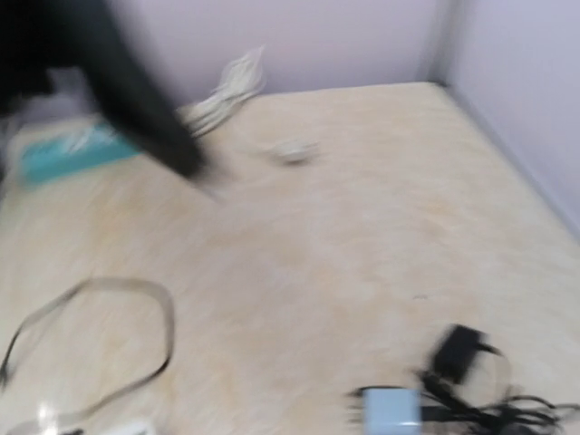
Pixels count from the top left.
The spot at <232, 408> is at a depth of 38.4cm.
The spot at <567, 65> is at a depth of 55.2cm.
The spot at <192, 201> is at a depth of 55.3cm.
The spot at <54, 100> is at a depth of 66.2cm.
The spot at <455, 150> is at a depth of 66.2cm.
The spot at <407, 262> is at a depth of 50.9cm.
